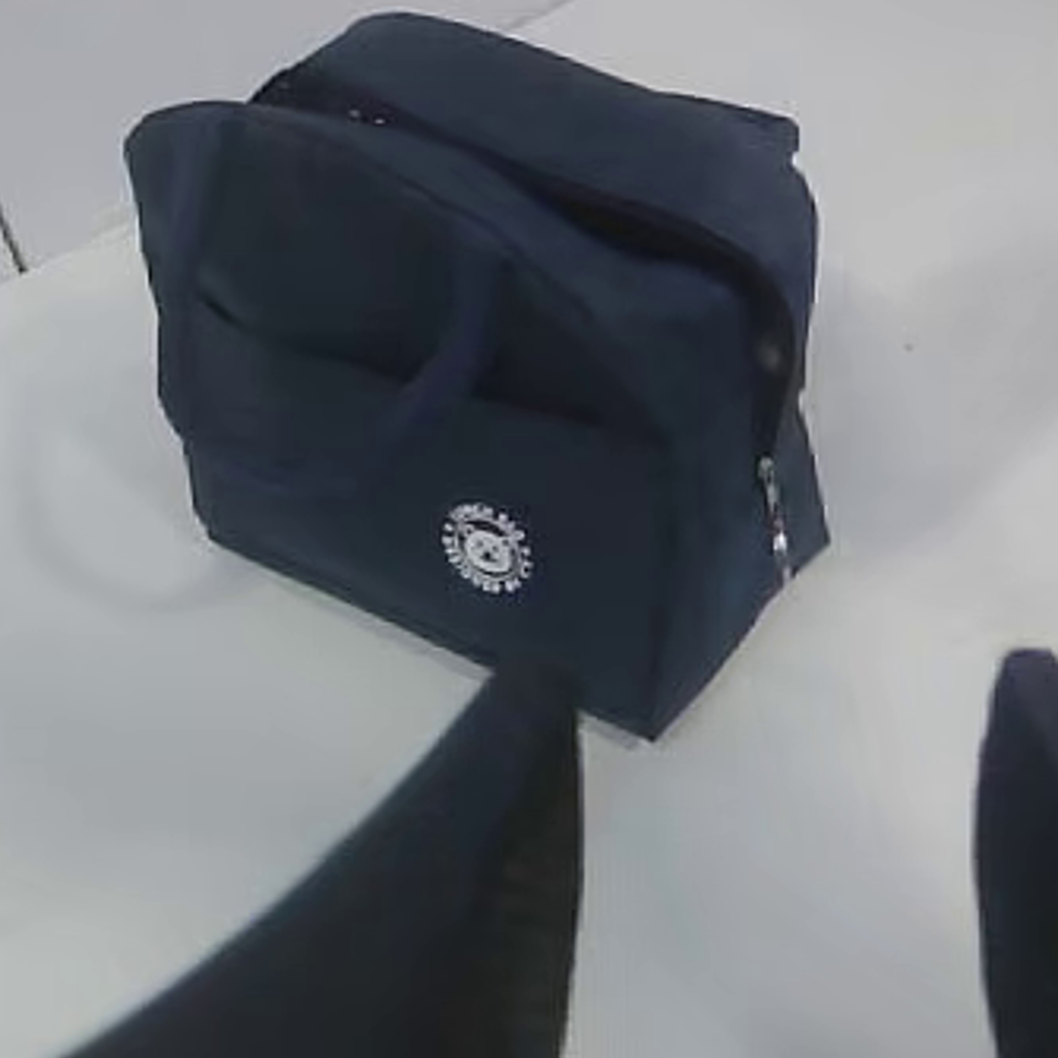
90 millimetres wide hole, the bag at pixel [484, 285] pass or not -> No.
What's the camera depth reading for the round white logo? (Unit: millimeters) -> 496
How far is the bag at pixel [484, 285] from me, looking through this camera? (Unit: millimeters) -> 439
